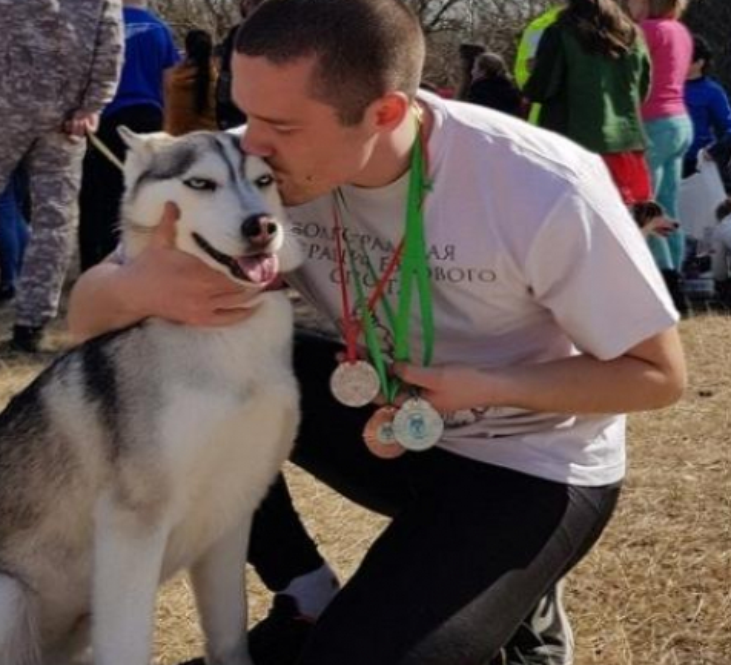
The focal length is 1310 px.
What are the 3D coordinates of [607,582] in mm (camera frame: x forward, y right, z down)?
(3404, 618, 638)

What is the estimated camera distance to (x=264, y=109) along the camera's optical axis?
226 cm

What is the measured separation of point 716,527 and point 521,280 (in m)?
1.69

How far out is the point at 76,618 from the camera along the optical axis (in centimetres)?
242

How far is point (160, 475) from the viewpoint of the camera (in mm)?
2177

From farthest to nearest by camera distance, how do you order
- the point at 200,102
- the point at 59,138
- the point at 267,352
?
the point at 200,102
the point at 59,138
the point at 267,352

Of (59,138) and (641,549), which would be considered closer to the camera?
(641,549)

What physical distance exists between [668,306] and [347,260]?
0.62 metres

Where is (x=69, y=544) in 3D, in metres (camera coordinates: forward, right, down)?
(2.33, -0.52, 0.38)

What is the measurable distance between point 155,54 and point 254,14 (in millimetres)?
4964

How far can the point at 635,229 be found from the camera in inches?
97.8

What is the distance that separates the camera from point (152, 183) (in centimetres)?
231

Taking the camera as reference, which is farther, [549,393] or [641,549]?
[641,549]

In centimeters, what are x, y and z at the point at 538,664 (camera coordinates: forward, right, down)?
(284, 37, 70)

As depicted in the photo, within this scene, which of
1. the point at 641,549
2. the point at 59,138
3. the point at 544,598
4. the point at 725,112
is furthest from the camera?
the point at 725,112

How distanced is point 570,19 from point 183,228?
15.6 ft

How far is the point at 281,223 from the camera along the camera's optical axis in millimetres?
2263

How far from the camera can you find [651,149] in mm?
7456

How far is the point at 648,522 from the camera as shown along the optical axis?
388cm

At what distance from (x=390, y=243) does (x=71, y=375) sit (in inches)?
26.0

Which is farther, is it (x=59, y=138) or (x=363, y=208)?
(x=59, y=138)

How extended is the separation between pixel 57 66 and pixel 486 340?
3.62m

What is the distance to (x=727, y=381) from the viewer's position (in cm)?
594
